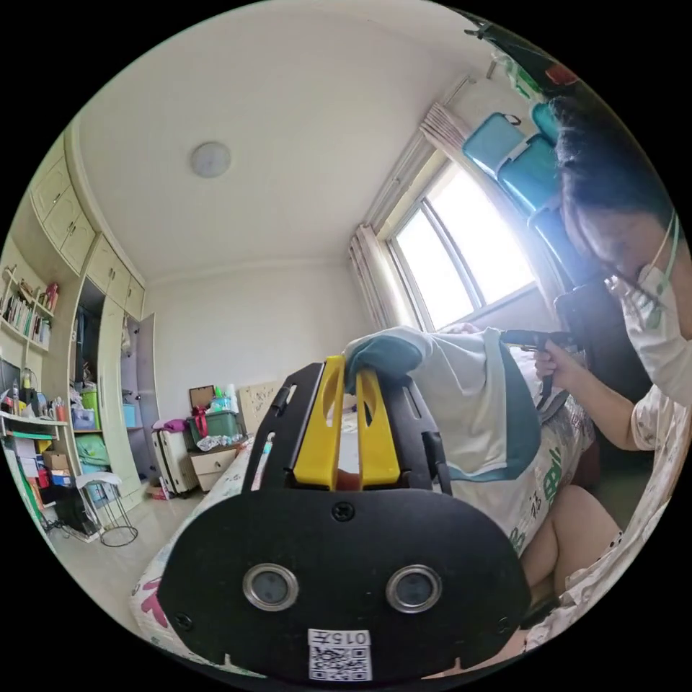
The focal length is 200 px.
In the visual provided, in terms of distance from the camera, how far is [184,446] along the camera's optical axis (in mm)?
2966

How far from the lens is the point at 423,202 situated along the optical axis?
11.529 feet

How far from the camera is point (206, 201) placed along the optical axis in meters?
2.782

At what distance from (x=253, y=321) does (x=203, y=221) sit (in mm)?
2688

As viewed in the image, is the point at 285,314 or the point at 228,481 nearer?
the point at 228,481

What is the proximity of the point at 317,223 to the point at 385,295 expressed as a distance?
2.496 meters

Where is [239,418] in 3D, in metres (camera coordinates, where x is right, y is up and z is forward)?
(-2.339, -1.400, 3.901)

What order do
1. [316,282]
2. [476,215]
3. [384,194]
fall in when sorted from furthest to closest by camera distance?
[316,282], [384,194], [476,215]

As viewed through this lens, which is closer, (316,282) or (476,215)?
(476,215)

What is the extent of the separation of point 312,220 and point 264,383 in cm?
403.2

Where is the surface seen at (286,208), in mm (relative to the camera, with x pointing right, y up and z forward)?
(-1373, 3225, 3741)

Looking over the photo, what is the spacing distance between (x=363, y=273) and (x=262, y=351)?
320.5 centimetres

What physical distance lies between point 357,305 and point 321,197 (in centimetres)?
298.5

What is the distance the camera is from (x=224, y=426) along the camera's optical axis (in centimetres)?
331.6

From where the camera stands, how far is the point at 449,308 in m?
3.739

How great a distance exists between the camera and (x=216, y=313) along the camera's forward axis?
174.45 inches

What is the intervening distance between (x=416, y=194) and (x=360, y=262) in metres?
2.201

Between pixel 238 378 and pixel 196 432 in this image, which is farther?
pixel 238 378

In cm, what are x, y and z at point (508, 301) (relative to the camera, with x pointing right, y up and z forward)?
(222.6, 71.7, 224.8)

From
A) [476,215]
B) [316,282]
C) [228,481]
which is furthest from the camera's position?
[316,282]

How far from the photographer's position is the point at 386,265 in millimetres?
4564

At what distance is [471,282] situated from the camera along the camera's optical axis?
310.8 cm

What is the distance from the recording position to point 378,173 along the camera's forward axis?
331.9cm
